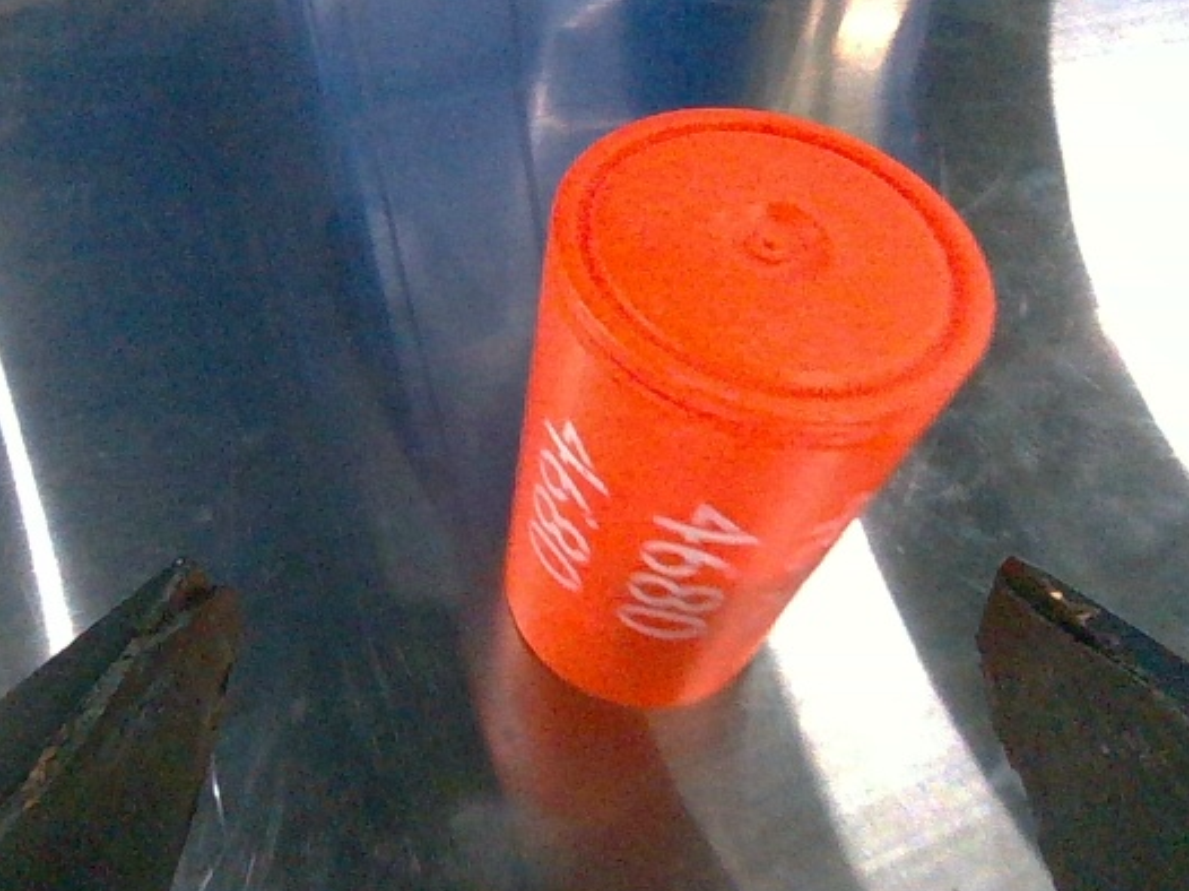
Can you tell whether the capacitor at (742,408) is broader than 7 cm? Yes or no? No.
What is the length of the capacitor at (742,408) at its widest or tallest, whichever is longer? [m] 0.084 m.
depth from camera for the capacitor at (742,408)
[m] 0.087 m.
